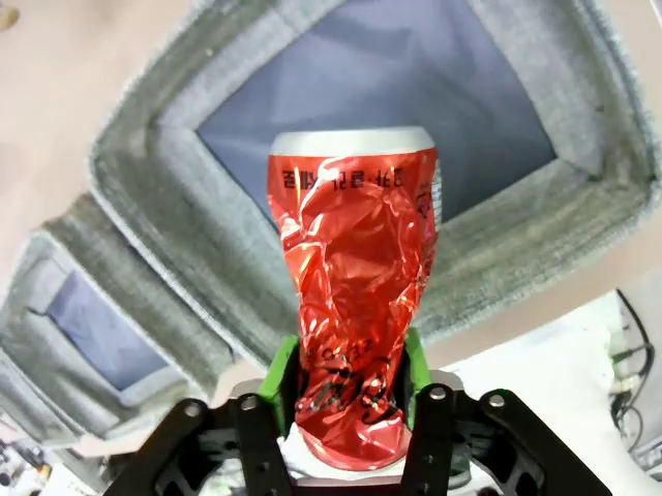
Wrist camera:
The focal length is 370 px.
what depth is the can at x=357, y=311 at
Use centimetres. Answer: Somewhere near 11.3 centimetres.
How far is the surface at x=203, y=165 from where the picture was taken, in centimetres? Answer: I'd say 26.5 centimetres.
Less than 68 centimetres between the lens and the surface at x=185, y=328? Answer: Yes
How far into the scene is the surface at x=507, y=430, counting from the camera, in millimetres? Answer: Approximately 84 millimetres.
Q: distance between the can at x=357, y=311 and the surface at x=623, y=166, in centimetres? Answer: The distance is about 20.8 centimetres.
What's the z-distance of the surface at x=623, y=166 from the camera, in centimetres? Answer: The camera is 18.6 centimetres from the surface at x=623, y=166.
